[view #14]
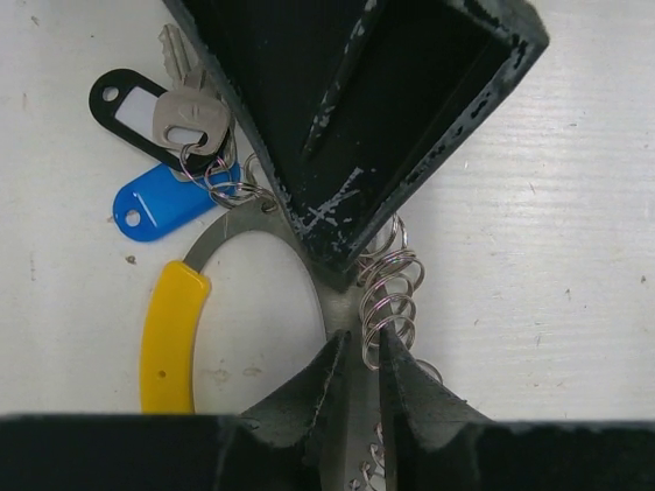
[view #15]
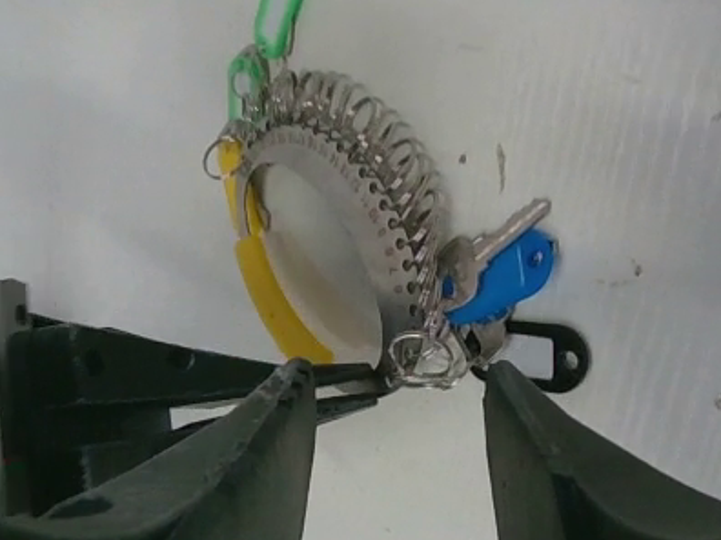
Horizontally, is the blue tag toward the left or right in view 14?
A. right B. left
B
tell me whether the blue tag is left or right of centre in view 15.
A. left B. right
B
